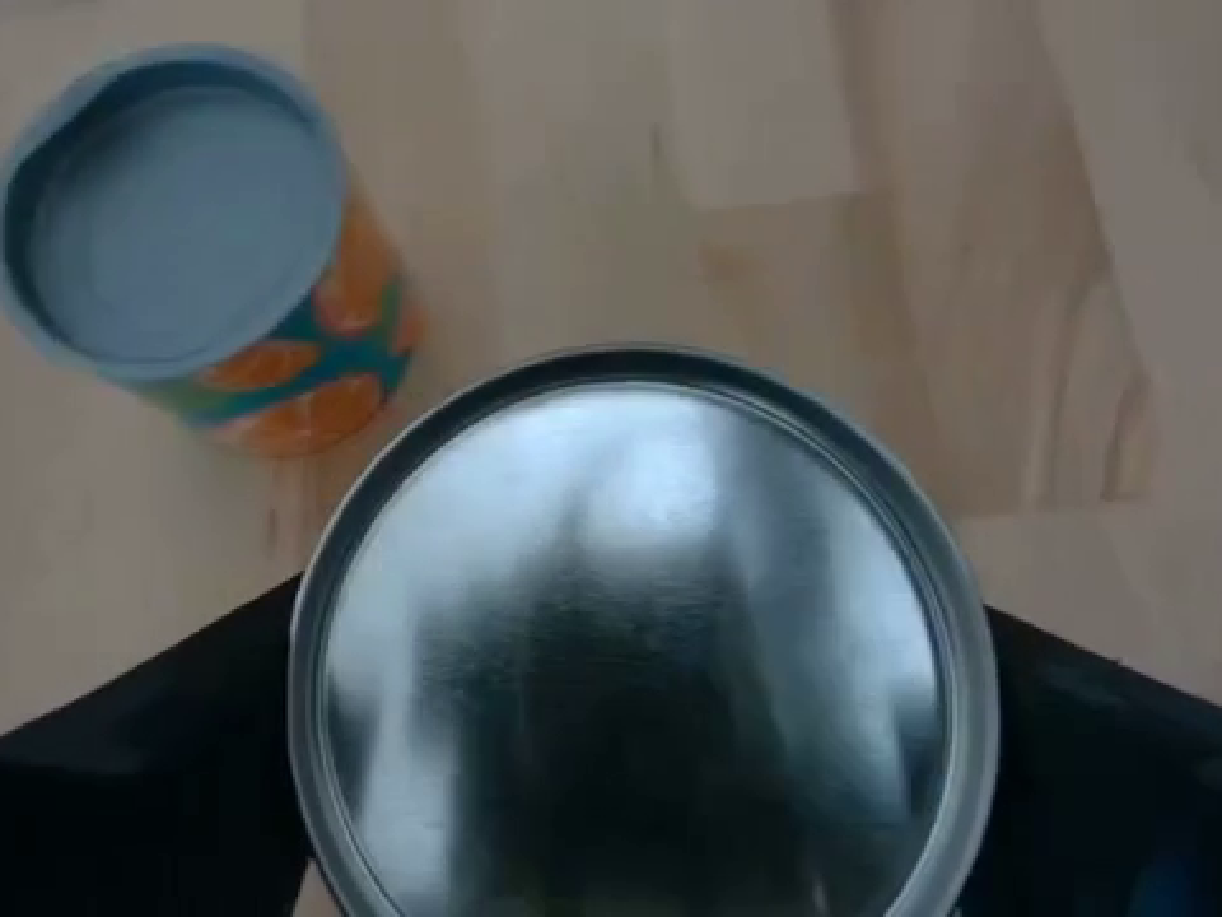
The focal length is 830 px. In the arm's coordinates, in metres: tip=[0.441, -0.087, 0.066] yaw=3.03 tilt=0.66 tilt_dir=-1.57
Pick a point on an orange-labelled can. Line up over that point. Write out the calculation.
Orange-labelled can: pixel (202, 255)
Going straight down, the gripper lands at: (626, 609)
Error right in the picture ≈ -0.074 m
Error up in the picture ≈ 0.066 m
Picture right, in the arm's axes = (cos(yaw), sin(yaw)) = (cos(3.03), sin(3.03)) = (-0.994, 0.111)
Picture up, in the arm's axes = (-sin(yaw), cos(yaw)) = (-0.111, -0.994)
Move = error right * picture right + error up * picture up = -0.074 * (-0.994, 0.111) + 0.066 * (-0.111, -0.994) = (0.066, -0.074) m
Goal = tip + move = (0.441, -0.087) + (0.066, -0.074) = (0.507, -0.161) m
Length of the move = sqrt(0.066^2 + (-0.074)^2) = 0.099 m
Lined up before moving (within 0.02 m)? 0.099 >= 0.02, so no
